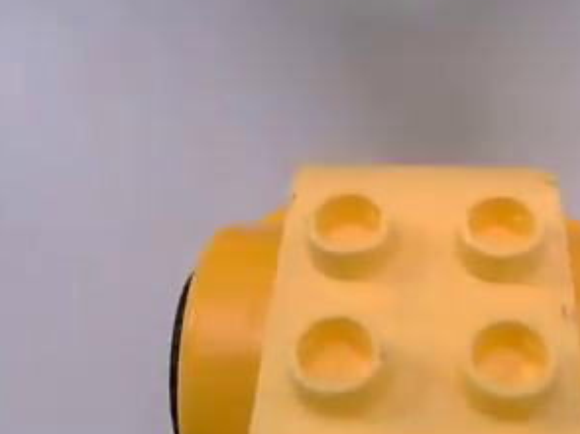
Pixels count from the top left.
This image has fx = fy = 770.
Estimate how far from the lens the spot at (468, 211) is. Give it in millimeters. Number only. 86
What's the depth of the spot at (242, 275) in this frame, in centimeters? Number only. 9.3
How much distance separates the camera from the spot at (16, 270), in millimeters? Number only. 142
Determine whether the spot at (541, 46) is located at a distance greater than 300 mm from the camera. no
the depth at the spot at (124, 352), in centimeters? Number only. 12.8
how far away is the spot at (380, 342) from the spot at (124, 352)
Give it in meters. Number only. 0.064
